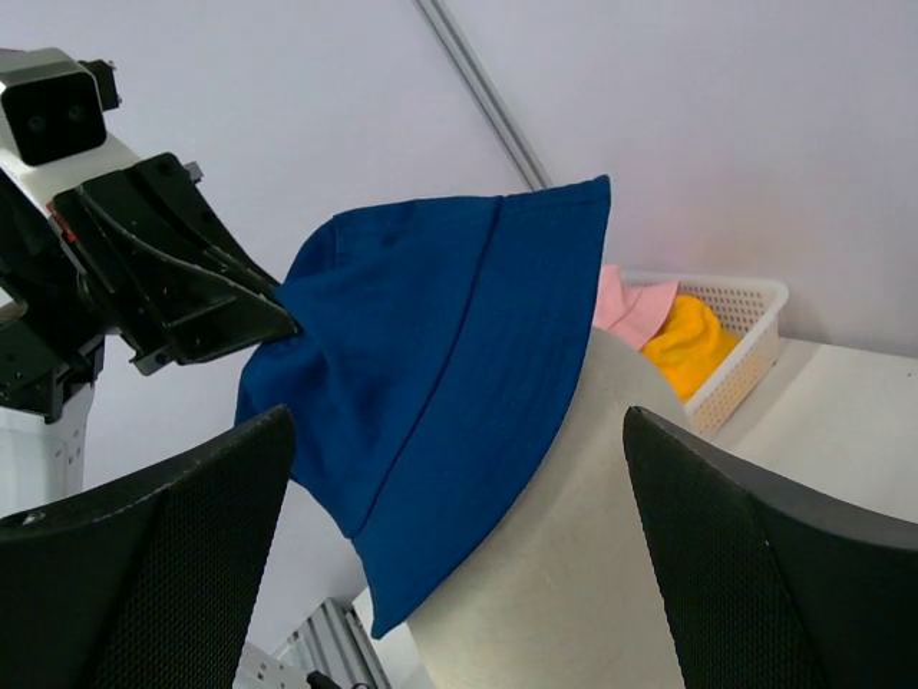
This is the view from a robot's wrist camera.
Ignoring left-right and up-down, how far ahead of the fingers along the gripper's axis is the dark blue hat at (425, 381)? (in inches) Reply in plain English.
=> 2.3 inches more.
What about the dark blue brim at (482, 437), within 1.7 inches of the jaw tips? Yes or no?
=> no
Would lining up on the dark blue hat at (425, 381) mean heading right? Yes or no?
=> no
